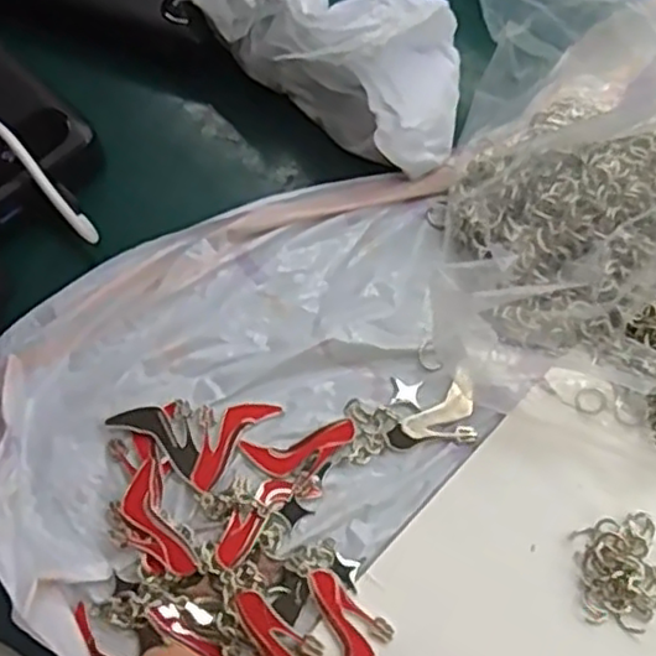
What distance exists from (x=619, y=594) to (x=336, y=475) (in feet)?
0.375

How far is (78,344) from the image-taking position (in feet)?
1.101

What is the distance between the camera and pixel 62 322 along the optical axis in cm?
33.4

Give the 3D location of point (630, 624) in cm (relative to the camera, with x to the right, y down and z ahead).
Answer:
(11.2, 10.9, 29.1)

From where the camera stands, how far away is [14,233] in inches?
13.98

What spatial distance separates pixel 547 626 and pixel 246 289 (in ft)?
0.597

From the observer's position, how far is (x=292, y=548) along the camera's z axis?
30.3cm

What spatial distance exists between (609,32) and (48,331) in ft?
1.018

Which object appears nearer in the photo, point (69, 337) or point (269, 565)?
point (269, 565)

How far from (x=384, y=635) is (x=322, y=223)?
176 millimetres

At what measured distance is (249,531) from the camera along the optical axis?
302mm

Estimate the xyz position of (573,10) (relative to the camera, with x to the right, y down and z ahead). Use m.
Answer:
(0.119, -0.154, 0.379)

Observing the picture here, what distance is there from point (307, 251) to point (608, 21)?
20.0cm

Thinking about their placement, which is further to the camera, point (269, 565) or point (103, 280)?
point (103, 280)

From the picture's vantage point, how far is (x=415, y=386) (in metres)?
0.333

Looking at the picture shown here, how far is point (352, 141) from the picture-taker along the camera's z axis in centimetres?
37.4

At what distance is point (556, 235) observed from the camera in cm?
33.6

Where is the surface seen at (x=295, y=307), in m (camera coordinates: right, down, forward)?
(-0.015, -0.009, 0.348)

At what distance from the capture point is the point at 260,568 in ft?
0.979

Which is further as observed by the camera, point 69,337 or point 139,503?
point 69,337

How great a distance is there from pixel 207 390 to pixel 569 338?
155 mm
